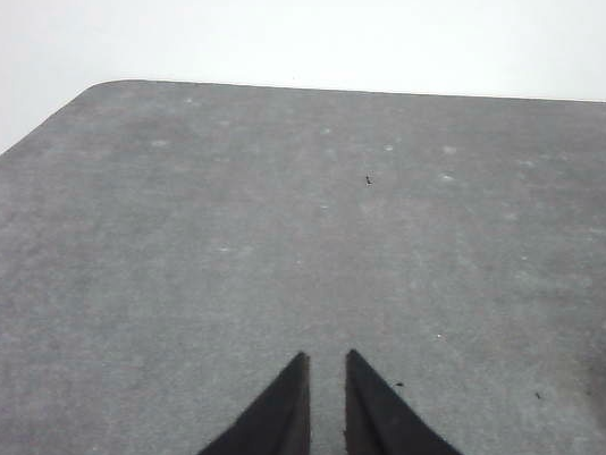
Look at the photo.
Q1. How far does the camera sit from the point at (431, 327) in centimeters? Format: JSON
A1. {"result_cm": 30.4}

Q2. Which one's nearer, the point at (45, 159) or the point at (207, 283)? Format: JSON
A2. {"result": "point at (207, 283)"}

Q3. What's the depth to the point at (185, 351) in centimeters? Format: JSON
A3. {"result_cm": 28.3}

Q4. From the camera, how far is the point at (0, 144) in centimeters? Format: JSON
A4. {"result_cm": 75.4}

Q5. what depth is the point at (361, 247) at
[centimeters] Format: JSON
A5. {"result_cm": 37.6}

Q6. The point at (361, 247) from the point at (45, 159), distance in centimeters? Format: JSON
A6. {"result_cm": 31.0}

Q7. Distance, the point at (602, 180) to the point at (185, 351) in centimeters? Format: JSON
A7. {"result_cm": 42.2}

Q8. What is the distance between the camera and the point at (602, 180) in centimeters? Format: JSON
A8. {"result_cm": 48.7}

